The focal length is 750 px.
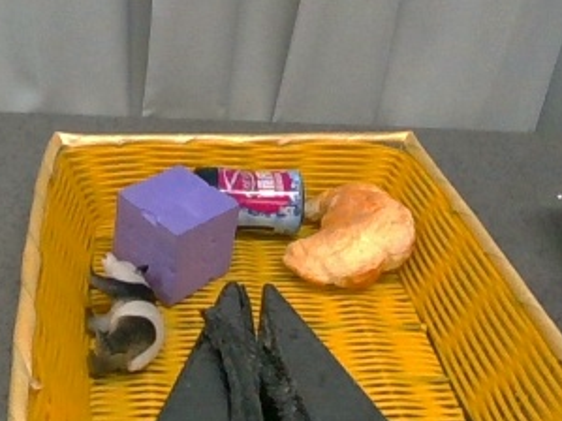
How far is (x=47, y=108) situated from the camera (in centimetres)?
68.2

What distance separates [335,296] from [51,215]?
199 mm

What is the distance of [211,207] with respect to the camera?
48.2 centimetres

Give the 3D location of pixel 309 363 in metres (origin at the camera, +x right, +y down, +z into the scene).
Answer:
(0.003, 0.017, 0.084)

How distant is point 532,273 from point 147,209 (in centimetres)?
29.7

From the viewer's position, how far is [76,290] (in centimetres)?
46.6

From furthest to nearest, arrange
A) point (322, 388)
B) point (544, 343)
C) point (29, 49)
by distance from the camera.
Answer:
point (29, 49), point (544, 343), point (322, 388)

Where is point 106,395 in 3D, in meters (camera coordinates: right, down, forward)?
(-0.100, 0.105, 0.423)

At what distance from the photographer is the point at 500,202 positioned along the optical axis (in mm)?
666

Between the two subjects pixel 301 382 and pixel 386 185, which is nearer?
pixel 301 382

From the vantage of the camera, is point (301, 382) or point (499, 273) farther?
point (499, 273)

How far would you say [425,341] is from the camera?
502mm

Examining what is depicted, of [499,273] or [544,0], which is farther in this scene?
[544,0]

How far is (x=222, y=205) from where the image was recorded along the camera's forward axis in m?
0.49

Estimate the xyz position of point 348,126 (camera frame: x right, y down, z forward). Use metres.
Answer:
(0.063, -0.081, 0.739)

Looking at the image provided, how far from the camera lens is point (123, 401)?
0.42 metres

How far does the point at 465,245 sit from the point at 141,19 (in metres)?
0.34

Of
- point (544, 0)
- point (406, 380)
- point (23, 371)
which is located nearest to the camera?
point (23, 371)

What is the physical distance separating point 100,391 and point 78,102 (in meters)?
0.34

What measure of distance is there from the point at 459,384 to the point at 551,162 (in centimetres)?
33.6

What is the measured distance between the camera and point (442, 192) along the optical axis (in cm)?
54.2

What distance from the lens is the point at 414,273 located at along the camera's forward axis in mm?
535

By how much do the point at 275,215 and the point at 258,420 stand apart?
45.9cm
